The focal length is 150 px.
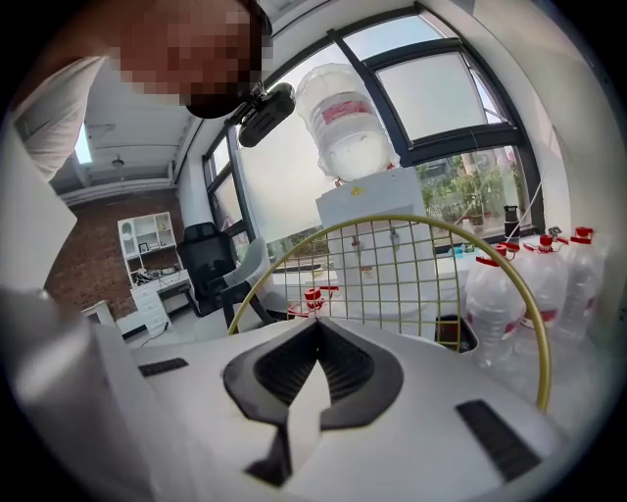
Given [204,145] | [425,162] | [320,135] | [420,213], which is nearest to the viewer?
[420,213]

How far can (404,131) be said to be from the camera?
687 millimetres

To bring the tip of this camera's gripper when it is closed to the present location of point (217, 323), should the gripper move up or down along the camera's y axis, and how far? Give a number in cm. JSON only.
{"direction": "down", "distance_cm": 32.0}

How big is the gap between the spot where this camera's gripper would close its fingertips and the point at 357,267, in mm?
330

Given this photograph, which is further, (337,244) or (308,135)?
(308,135)

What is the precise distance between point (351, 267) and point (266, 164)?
4.902 feet

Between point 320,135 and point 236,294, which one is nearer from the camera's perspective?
point 320,135

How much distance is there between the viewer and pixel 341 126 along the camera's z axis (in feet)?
1.238

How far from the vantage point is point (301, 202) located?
1313 mm

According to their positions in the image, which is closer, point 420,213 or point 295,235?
point 420,213

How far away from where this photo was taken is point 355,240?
408mm

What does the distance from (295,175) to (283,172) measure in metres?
0.156

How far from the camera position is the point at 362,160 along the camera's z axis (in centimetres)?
41.1

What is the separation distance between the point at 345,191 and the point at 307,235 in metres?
1.010

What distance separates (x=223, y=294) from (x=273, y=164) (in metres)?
1.352

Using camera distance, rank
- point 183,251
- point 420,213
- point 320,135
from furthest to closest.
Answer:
point 183,251, point 320,135, point 420,213

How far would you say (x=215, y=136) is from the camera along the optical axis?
167.2 cm

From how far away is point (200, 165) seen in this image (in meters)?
1.932

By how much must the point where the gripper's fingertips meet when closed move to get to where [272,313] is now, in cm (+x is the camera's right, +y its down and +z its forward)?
(-42.5, 58.5, 124.5)

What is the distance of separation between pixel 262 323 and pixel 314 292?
11.51 inches

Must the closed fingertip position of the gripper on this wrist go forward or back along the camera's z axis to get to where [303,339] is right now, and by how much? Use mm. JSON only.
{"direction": "back", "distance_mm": 20}

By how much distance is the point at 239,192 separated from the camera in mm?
1601

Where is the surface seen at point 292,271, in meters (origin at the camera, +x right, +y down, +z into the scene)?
(-0.245, 0.229, 1.462)

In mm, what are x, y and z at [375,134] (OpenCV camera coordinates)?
(183, -353, 374)

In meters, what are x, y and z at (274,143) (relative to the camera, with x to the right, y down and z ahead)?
(-0.423, -1.057, 1.279)

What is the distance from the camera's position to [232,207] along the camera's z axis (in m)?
1.924

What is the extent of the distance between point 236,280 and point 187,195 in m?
2.293
